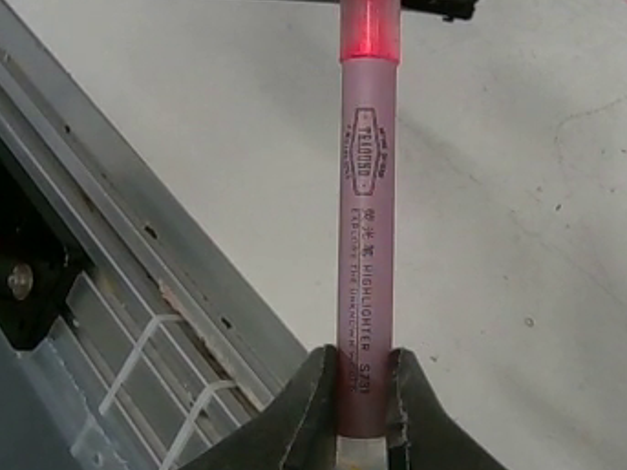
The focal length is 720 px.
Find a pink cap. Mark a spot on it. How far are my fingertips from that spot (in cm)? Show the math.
Where the fingertips would meet: at (365, 368), depth ≈ 14.9 cm
Pink cap: at (371, 8), depth ≈ 13.8 cm
Ahead = object depth - fingertip depth = 13.8 - 14.9 = -1.1 cm
Right of the fingertips ≈ 0.2 cm
Down from the fingertips ≈ -7.1 cm
Straight-line distance = √(ahead² + right² + down²) = √((-1.1)² + 0.2² + (-7.1)²) = 7.2 cm
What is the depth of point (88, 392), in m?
0.358
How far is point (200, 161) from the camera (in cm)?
32.2
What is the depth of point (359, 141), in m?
0.140
